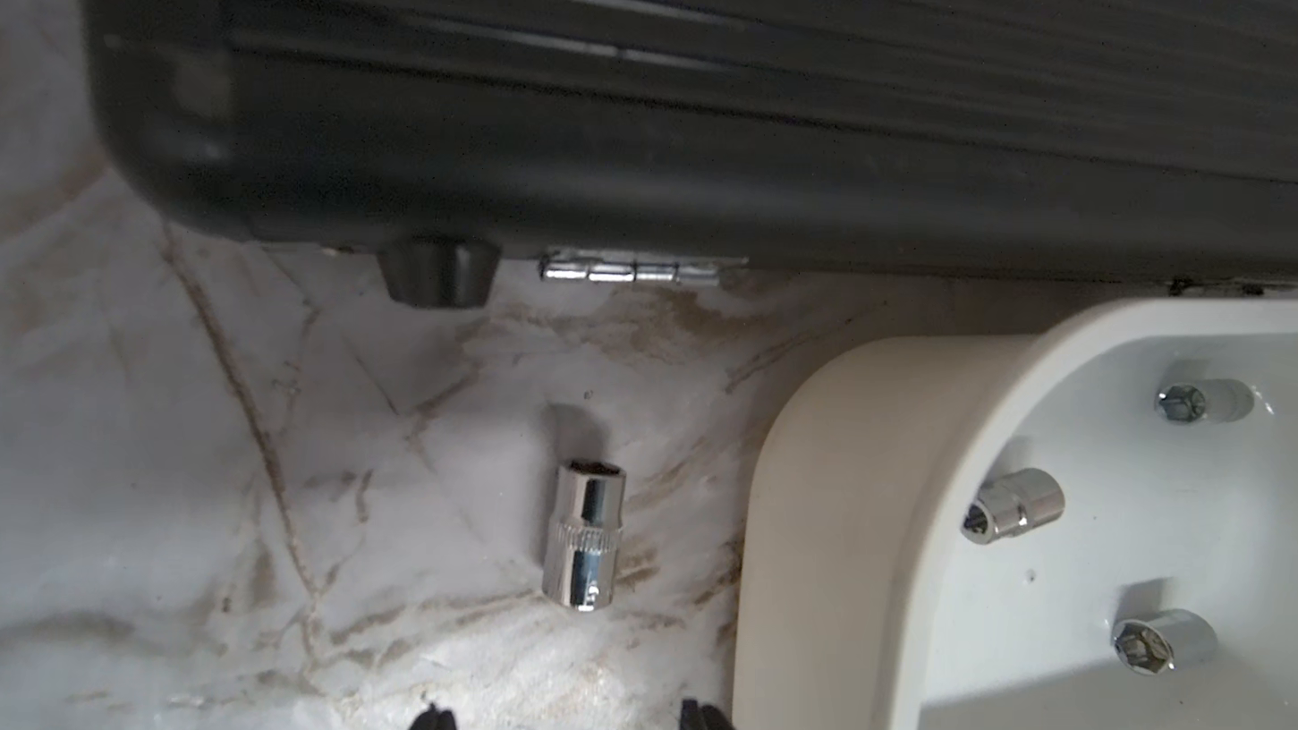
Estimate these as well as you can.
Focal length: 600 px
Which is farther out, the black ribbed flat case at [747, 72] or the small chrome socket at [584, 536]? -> The more distant is the small chrome socket.
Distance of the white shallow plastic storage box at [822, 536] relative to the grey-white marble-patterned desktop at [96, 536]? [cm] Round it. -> Estimated: 14 centimetres.
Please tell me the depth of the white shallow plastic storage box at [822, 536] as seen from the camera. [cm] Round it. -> The camera is 12 centimetres from the white shallow plastic storage box at [822, 536].
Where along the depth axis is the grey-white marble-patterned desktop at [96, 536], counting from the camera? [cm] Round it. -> I'd say 12 centimetres.
